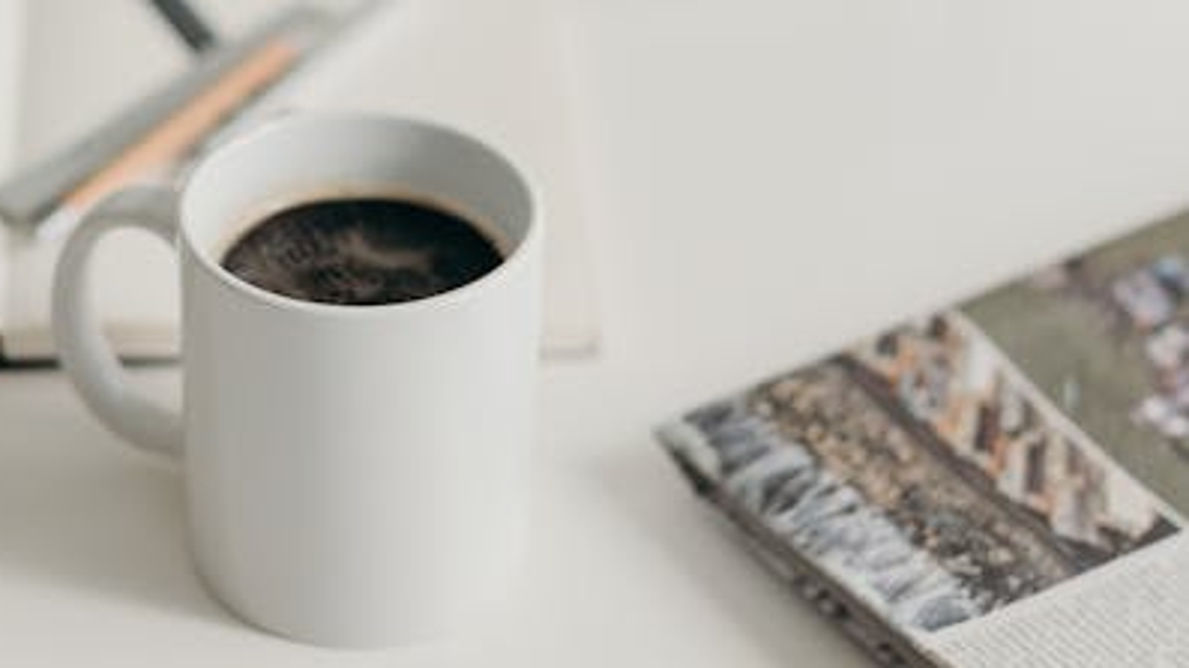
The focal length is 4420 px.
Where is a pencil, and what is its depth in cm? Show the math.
Pixel: (190, 121)
Edge pixels: (52, 223), (297, 40)
Size in pixels = sqrt((297 - 52)**2 + (223 - 40)**2) = 306 px
Actual size ~ 8.2 cm
Depth = focal length * actual size / size in pixels = 4420 * 8.2 / 306 = 118.4 cm
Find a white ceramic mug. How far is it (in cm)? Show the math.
Pixel: (336, 390)
Edge pixels: (265, 127), (402, 642)
Size in pixels = sqrt((402 - 265)**2 + (642 - 127)**2) = 533 px
Actual size ~ 12.4 cm
Depth = focal length * actual size / size in pixels = 4420 * 12.4 / 533 = 102.8 cm
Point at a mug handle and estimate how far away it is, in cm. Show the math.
Pixel: (91, 336)
Edge pixels: (109, 196), (124, 438)
Size in pixels = sqrt((124 - 109)**2 + (438 - 196)**2) = 242 px
Actual size ~ 5.9 cm
Depth = focal length * actual size / size in pixels = 4420 * 5.9 / 242 = 107.8 cm
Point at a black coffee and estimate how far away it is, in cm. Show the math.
Pixel: (360, 253)
Edge pixels: (223, 259), (498, 250)
Size in pixels = sqrt((498 - 223)**2 + (259 - 250)**2) = 275 px
Actual size ~ 6.5 cm
Depth = focal length * actual size / size in pixels = 4420 * 6.5 / 275 = 104.5 cm
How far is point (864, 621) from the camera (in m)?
1.039
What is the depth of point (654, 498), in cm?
108.9
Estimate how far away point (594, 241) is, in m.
1.175
